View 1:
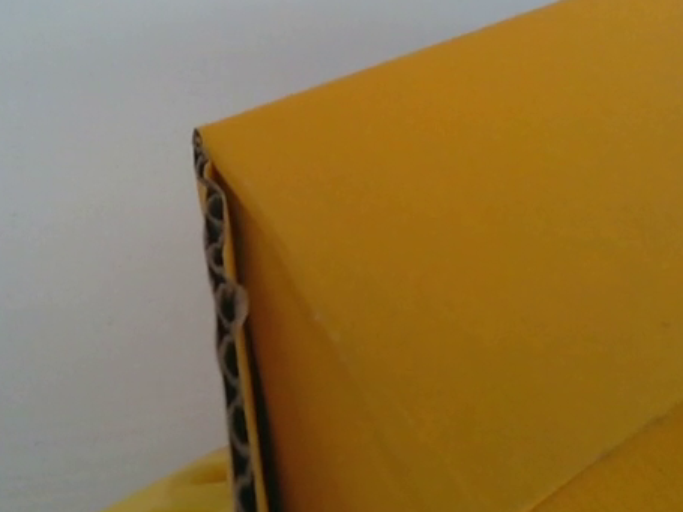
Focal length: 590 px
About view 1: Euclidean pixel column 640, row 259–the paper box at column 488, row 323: 0.9 inches.
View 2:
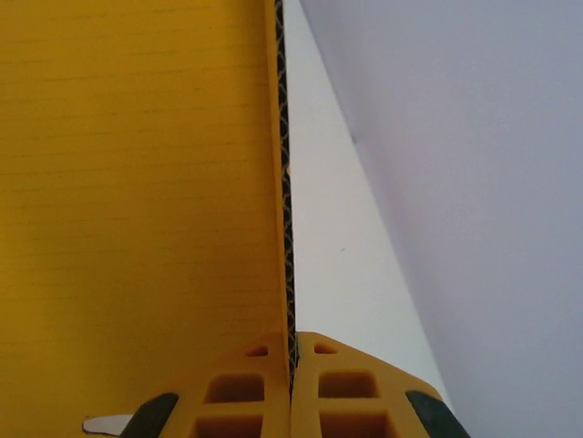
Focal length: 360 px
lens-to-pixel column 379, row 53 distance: 16.0 inches.
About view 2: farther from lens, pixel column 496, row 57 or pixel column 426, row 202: Pixel column 426, row 202.
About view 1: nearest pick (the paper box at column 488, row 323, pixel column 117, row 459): The paper box at column 488, row 323.
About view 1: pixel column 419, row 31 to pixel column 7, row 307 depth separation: 3.9 inches.
